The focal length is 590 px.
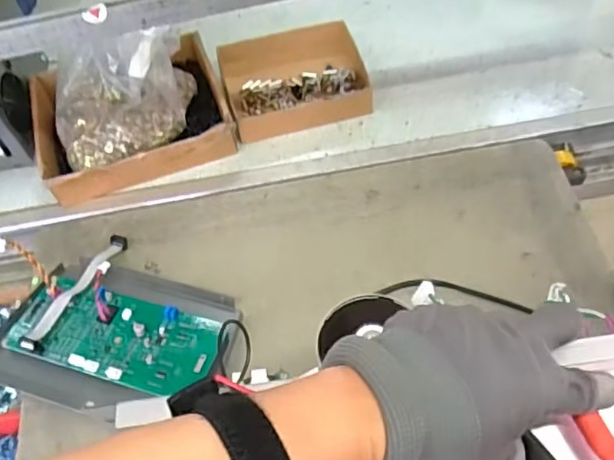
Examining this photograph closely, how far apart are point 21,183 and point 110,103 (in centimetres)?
14.3

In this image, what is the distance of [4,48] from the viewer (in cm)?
48.5

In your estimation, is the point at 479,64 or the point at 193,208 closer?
the point at 193,208

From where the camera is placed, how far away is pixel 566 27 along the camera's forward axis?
802 mm

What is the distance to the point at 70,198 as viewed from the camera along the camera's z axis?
0.68 metres

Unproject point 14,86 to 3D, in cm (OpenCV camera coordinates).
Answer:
(-34.2, -16.9, 69.5)

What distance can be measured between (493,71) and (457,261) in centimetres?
28.8

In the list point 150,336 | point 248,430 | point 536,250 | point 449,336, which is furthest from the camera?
point 536,250

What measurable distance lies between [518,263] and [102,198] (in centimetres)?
46.5

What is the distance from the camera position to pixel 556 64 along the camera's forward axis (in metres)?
0.76

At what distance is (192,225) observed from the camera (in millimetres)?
664

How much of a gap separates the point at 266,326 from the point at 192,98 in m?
0.30

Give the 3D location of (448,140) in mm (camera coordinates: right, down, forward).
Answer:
(167, -105, 699)

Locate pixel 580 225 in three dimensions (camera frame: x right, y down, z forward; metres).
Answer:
(0.291, -0.004, 0.632)

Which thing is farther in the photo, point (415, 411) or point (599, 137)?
point (599, 137)

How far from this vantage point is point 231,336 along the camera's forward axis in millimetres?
577

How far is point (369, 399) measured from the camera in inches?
9.89

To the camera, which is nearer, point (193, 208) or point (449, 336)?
point (449, 336)

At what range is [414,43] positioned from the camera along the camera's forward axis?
80.2cm

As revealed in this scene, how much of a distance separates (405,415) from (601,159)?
24.37 inches

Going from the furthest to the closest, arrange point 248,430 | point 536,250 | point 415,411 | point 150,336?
point 536,250, point 150,336, point 415,411, point 248,430

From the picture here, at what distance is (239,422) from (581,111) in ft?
2.10

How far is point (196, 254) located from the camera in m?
0.64
